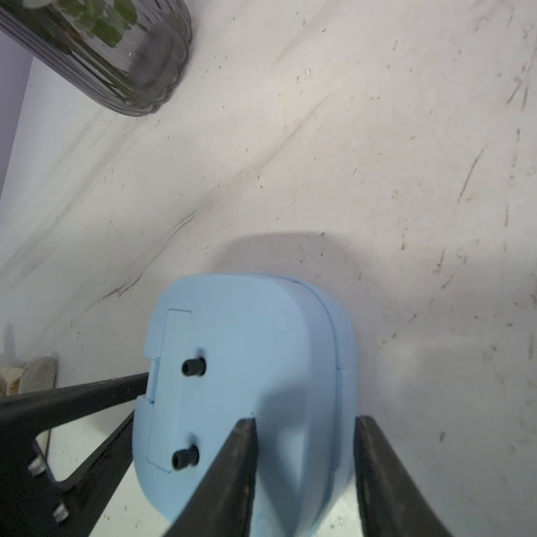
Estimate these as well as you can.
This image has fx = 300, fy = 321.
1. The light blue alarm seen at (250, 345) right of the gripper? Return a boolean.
False
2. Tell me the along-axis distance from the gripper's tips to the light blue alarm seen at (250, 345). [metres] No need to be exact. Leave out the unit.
0.02
